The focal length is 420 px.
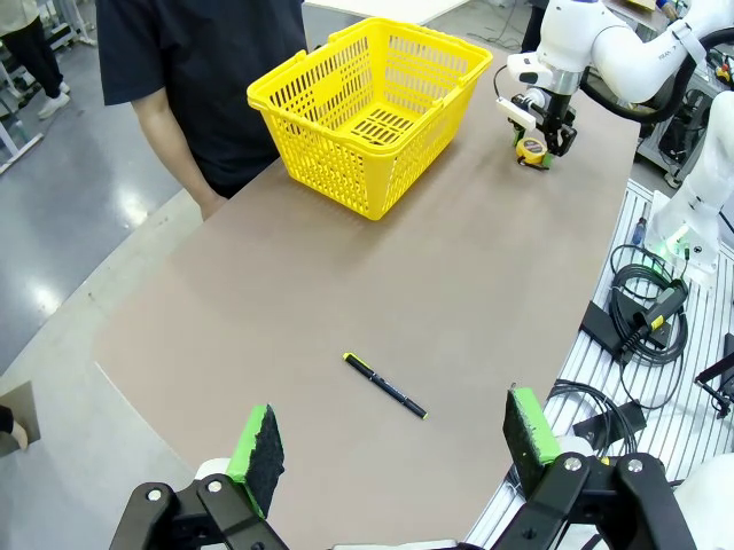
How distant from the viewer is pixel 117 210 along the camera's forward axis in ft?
6.192

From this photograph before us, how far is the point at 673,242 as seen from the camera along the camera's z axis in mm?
783

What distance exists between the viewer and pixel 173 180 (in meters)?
1.989

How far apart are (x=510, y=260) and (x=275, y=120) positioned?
0.415 meters

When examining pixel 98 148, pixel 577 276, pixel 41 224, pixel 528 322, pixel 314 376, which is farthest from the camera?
pixel 98 148

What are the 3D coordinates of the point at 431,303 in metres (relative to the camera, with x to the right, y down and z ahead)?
(0.096, 0.035, 0.589)

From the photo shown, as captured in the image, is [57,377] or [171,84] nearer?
[171,84]

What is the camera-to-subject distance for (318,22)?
2.565 metres

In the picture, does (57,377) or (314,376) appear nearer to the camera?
(314,376)

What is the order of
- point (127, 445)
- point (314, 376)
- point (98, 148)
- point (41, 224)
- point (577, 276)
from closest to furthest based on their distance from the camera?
point (314, 376), point (577, 276), point (127, 445), point (41, 224), point (98, 148)

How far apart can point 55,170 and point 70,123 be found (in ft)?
1.789

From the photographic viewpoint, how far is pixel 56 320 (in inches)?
59.58

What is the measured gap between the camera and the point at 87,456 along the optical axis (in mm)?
1216

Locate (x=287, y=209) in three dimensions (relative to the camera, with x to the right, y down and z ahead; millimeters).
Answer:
(-129, -115, 678)

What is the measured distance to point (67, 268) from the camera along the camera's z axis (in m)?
1.690

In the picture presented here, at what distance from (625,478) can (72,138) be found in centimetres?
318.3

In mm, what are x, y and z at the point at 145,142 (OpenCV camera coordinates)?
(-1324, -818, 2174)

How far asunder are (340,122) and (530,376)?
22.25 inches

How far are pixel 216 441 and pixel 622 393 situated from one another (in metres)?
0.690

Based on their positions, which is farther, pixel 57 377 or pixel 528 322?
pixel 57 377

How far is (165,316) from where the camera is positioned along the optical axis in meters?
0.576

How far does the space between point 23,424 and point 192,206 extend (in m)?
1.289

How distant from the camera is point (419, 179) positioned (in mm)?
715
